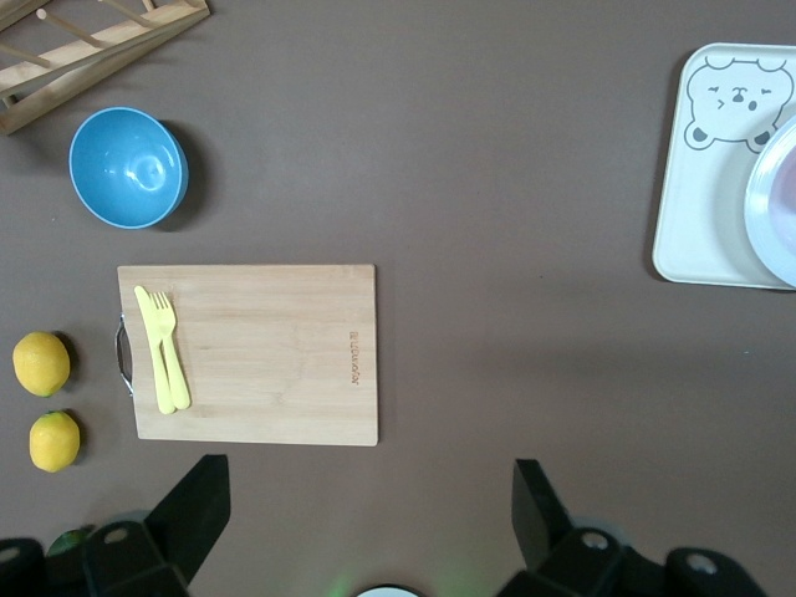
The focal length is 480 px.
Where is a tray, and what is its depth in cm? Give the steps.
Position in the image: (736, 86)
Edge pixels: (722, 284), (727, 44)
Apparent span = √((727 − 722)² + (284 − 44)²) = 240 px
Physical span ≈ 27.0 cm
Distance from the camera = focal length × physical span / apparent span = 480 × 27.0 / 240 = 54.0 cm
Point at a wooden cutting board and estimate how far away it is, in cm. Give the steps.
Position in the image: (275, 341)
Edge pixels: (132, 355), (376, 355)
Apparent span = 376 − 132 = 244 px
Physical span ≈ 32.4 cm
Distance from the camera = focal length × physical span / apparent span = 480 × 32.4 / 244 = 63.7 cm
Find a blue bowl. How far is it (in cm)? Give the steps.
Position in the image: (128, 167)
Edge pixels: (82, 201), (170, 134)
Apparent span = √((170 − 82)² + (201 − 134)²) = 111 px
Physical span ≈ 13.0 cm
Distance from the camera = focal length × physical span / apparent span = 480 × 13.0 / 111 = 56.2 cm
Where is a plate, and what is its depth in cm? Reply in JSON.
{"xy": [769, 205], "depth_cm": 56.0}
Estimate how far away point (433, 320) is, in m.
0.609
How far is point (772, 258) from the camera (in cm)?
56.8
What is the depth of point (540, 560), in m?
0.116
